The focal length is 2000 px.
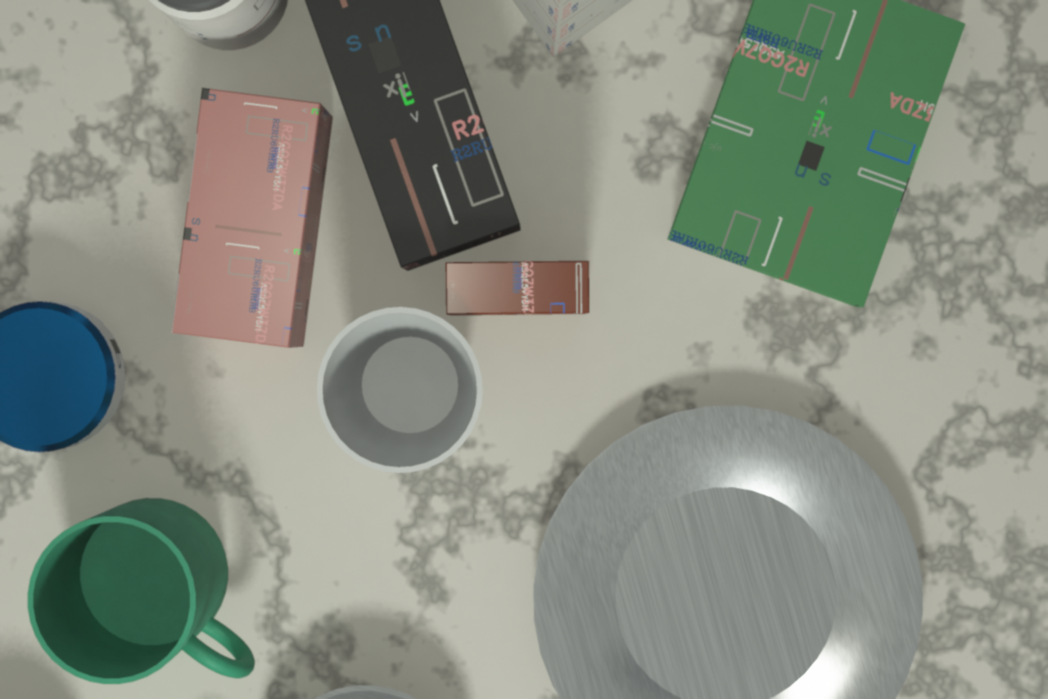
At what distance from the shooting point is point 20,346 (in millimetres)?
1121

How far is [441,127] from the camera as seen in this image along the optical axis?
108.6cm

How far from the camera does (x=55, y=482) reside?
3.794 feet

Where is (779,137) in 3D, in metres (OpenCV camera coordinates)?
(0.145, -0.120, 1.133)

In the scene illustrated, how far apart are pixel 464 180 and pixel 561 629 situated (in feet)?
0.863

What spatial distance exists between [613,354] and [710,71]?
17.2 centimetres

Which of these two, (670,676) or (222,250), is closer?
(222,250)

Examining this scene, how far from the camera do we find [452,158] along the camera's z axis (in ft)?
3.564

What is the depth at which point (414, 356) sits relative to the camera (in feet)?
3.778

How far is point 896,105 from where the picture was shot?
1.133 meters

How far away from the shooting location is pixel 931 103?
3.716ft

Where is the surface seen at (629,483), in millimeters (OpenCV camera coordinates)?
(60, 76, 1145)

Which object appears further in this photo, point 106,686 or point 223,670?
point 106,686

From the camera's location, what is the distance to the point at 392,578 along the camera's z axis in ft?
3.796

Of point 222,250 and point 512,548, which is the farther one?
point 512,548

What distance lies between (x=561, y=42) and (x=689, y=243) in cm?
13.4

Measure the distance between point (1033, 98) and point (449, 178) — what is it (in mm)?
344

